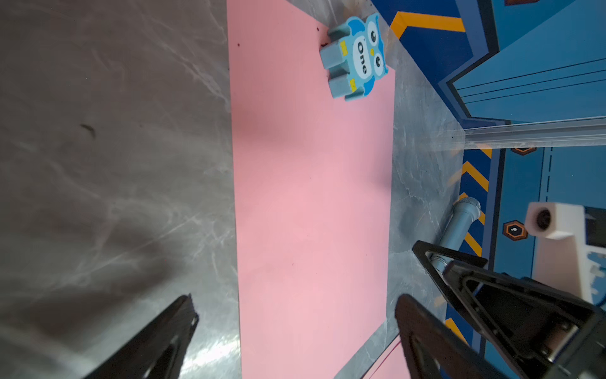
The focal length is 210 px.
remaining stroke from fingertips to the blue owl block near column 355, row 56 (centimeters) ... 12.6
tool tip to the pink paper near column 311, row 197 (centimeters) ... 8.5
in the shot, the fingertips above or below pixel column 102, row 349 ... above
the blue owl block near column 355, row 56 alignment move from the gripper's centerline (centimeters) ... 4.6 to the right, 9.8 up
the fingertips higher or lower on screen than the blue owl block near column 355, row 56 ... lower
